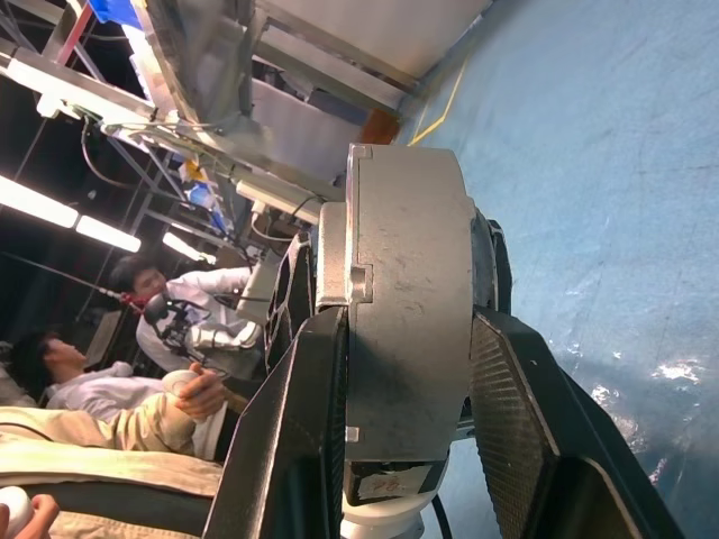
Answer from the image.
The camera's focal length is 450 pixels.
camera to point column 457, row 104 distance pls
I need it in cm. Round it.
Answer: around 62 cm
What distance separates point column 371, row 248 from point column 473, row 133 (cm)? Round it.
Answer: around 47 cm
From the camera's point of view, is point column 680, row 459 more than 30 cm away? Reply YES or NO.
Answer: NO
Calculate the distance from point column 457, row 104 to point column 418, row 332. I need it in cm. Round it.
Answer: around 60 cm
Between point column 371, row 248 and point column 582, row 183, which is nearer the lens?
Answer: point column 371, row 248
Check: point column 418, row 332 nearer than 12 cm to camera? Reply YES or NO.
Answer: YES
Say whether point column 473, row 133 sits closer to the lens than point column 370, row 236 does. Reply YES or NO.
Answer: NO
